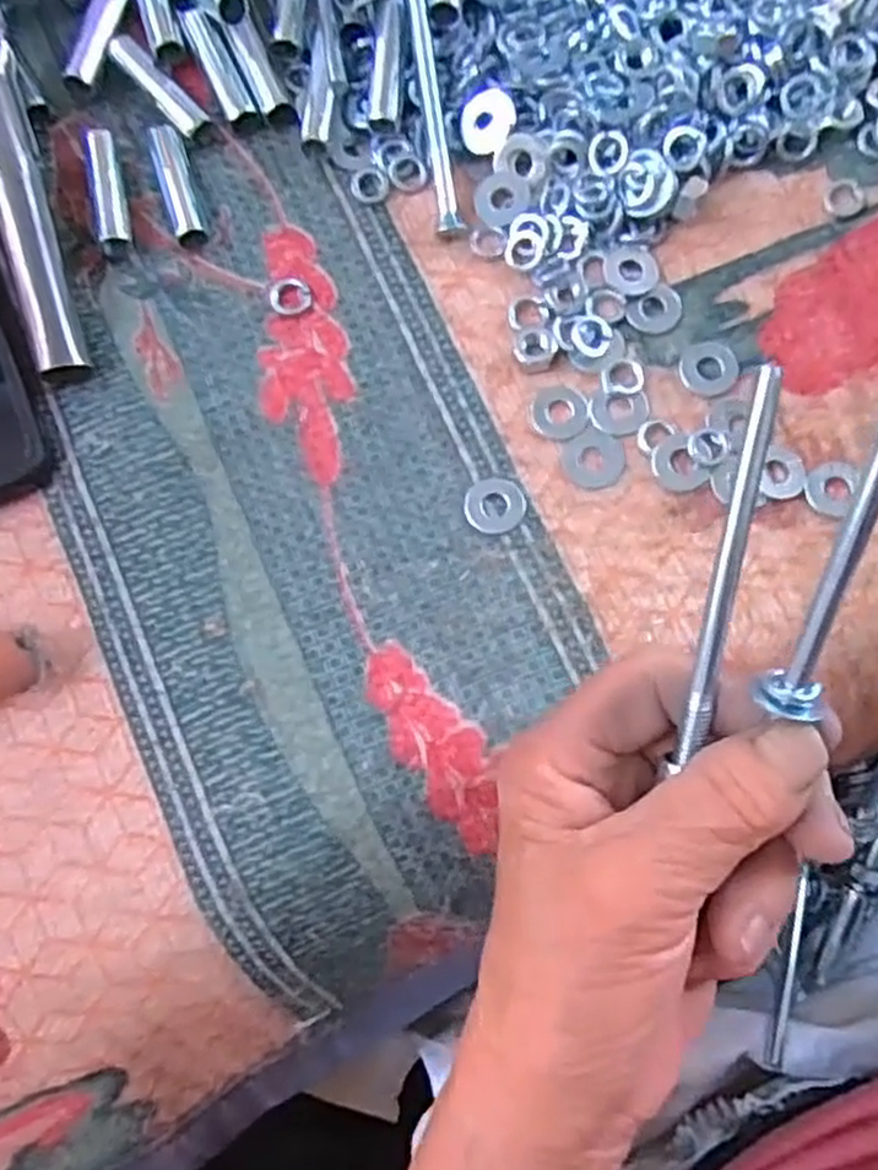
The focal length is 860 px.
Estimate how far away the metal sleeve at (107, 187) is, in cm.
29.2
